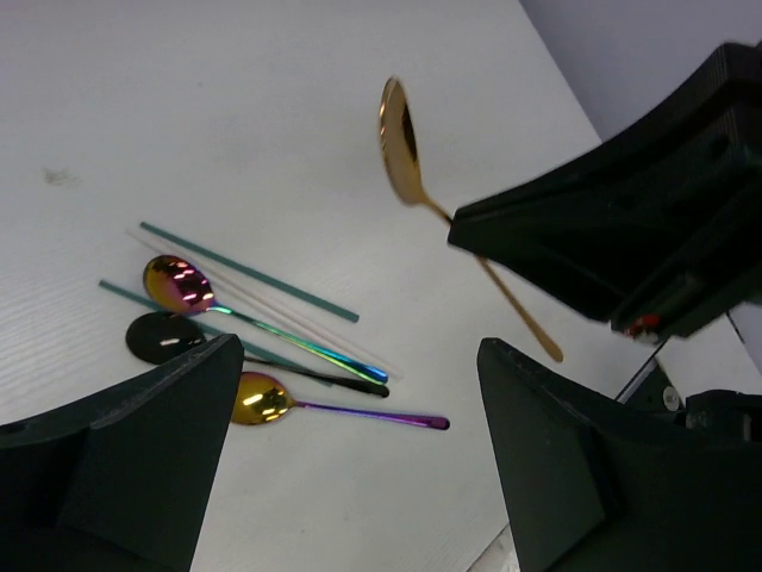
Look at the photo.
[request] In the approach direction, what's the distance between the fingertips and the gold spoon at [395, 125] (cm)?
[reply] ~9.4 cm
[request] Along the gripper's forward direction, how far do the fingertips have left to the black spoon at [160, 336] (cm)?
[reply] ~10.0 cm
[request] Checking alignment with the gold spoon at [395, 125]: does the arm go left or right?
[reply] right
